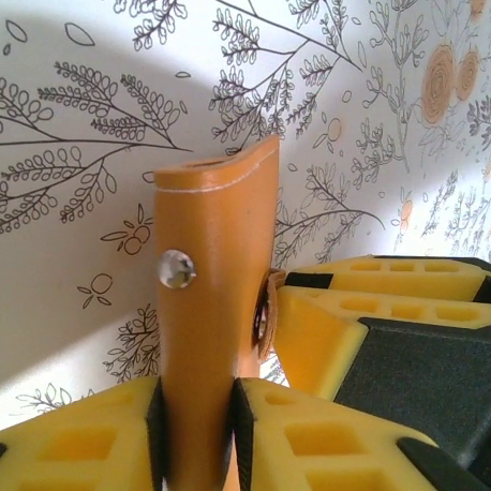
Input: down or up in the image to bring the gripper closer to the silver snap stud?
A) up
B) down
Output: A
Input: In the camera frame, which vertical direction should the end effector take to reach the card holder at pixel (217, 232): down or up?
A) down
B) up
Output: B
